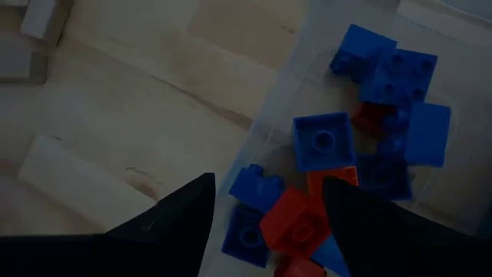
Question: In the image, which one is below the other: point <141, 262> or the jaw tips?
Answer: Point <141, 262>.

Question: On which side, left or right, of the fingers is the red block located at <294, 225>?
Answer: right

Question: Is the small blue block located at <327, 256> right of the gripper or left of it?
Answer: right

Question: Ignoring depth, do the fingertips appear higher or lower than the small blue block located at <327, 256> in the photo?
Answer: Higher.

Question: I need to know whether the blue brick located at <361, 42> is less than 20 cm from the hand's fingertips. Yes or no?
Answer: Yes.

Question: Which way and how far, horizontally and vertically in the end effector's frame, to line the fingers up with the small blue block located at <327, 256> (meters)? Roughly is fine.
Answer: right: 0.04 and down: 0.06

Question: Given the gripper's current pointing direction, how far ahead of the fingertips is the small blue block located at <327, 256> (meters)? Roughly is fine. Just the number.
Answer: 0.02

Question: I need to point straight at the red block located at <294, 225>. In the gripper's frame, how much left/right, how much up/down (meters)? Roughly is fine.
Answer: right: 0.02 and down: 0.04

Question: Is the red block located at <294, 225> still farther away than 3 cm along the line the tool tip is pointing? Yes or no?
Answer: No.

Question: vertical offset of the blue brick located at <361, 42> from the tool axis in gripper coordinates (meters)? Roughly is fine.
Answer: up: 0.06

